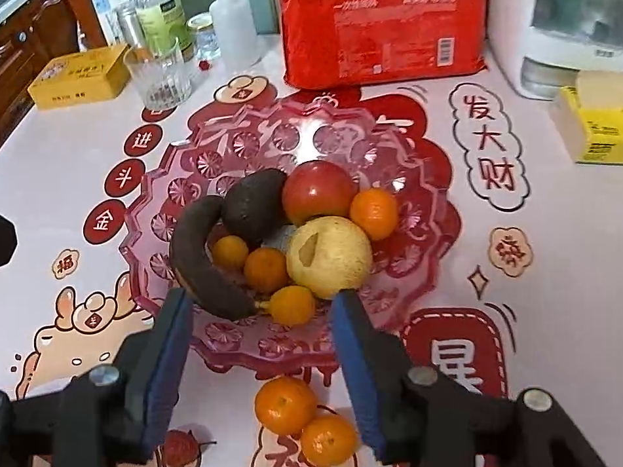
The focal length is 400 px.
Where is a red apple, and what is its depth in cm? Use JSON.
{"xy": [320, 188], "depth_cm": 34.1}
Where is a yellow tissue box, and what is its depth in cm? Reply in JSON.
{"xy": [90, 75], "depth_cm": 58.3}
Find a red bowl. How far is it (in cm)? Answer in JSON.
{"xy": [283, 135], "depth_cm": 41.7}
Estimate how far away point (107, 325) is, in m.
0.35
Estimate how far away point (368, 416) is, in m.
0.07
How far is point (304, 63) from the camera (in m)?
0.49
